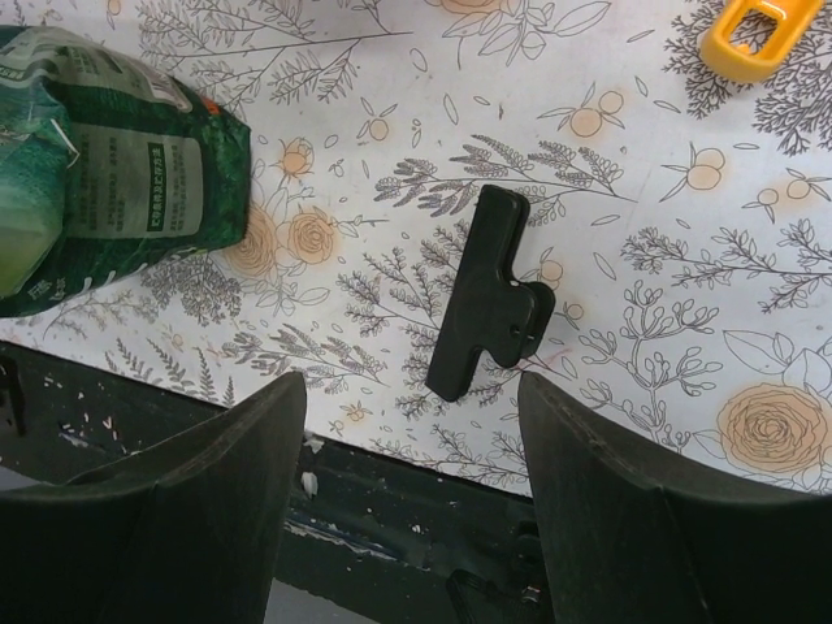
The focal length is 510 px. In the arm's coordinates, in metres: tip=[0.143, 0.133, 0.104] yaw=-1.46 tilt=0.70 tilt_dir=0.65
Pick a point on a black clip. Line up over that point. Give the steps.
Black clip: at (498, 315)
Where the gripper would land: (488, 314)
Offset right in the image: about 0.004 m
Offset up in the image: about 0.001 m
Image right, in the arm's axes = (cos(yaw), sin(yaw)) = (cos(-1.46), sin(-1.46)) = (0.111, -0.994)
Image up, in the arm's axes = (-sin(yaw), cos(yaw)) = (0.994, 0.111)
Move = offset right * image right + offset up * image up = 0.004 * (0.111, -0.994) + 0.001 * (0.994, 0.111) = (0.001, -0.004) m
Goal = tip + move = (0.143, 0.133) + (0.001, -0.004) = (0.144, 0.129) m
Distance to move = sqrt(0.001^2 + (-0.004)^2) = 0.004 m
Lined up before the move (within 0.02 m)? 0.004 < 0.02, so yes
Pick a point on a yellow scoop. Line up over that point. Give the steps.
Yellow scoop: at (732, 61)
Where the gripper would land: (488, 314)
Offset right in the image: about 0.076 m
Offset up in the image: about 0.092 m
Image right, in the arm's axes = (cos(yaw), sin(yaw)) = (cos(-1.46), sin(-1.46)) = (0.111, -0.994)
Image up, in the arm's axes = (-sin(yaw), cos(yaw)) = (0.994, 0.111)
Move = offset right * image right + offset up * image up = 0.076 * (0.111, -0.994) + 0.092 * (0.994, 0.111) = (0.100, -0.065) m
Goal = tip + move = (0.143, 0.133) + (0.100, -0.065) = (0.243, 0.068) m
Distance to move = sqrt(0.100^2 + (-0.065)^2) = 0.119 m
Lined up before the move (within 0.02 m)? 0.119 >= 0.02, so no
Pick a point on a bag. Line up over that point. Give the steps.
Bag: at (125, 168)
Where the gripper would land: (488, 314)
Offset right in the image: about -0.134 m
Offset up in the image: about 0.060 m
Image right, in the arm's axes = (cos(yaw), sin(yaw)) = (cos(-1.46), sin(-1.46)) = (0.111, -0.994)
Image up, in the arm's axes = (-sin(yaw), cos(yaw)) = (0.994, 0.111)
Move = offset right * image right + offset up * image up = -0.134 * (0.111, -0.994) + 0.060 * (0.994, 0.111) = (0.045, 0.140) m
Goal = tip + move = (0.143, 0.133) + (0.045, 0.140) = (0.188, 0.273) m
Distance to move = sqrt(0.045^2 + 0.140^2) = 0.147 m
Lined up before the move (within 0.02 m)? 0.147 >= 0.02, so no
